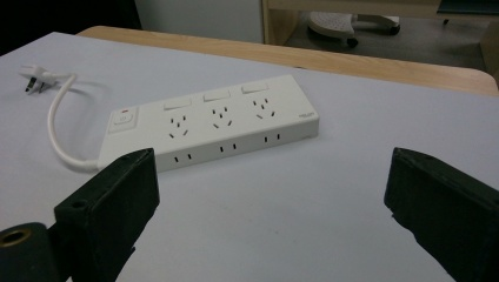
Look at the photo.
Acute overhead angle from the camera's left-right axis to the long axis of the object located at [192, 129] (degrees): 13
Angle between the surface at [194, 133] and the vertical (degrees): 89
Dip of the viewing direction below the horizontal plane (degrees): 45
